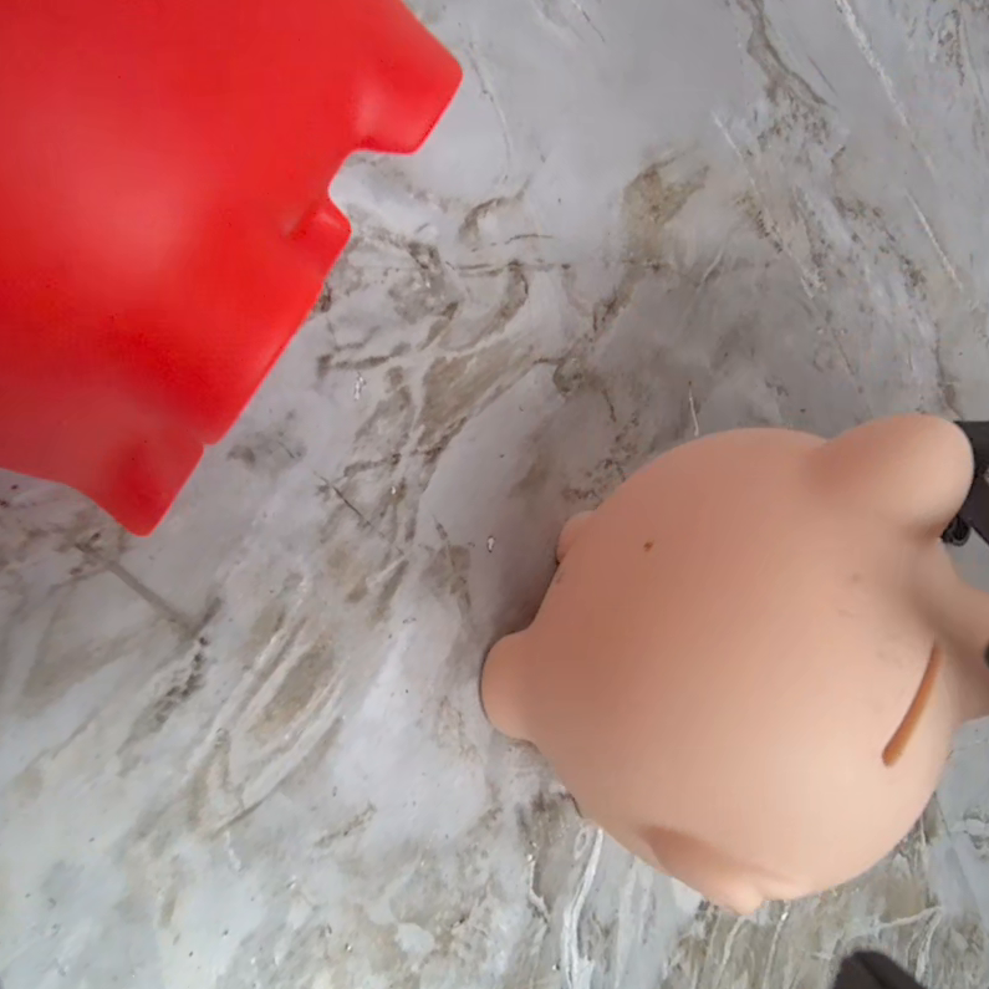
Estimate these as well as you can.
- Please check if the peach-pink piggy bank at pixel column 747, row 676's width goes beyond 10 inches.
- no
